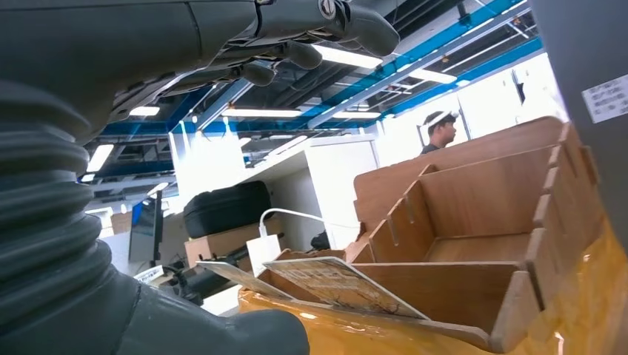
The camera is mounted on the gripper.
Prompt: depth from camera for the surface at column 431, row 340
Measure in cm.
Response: about 10.5 cm

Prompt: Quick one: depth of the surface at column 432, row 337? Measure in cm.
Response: about 10.4 cm

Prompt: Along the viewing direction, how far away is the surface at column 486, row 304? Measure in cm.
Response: about 11.9 cm

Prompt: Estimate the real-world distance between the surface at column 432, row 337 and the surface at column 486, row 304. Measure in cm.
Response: about 3.0 cm

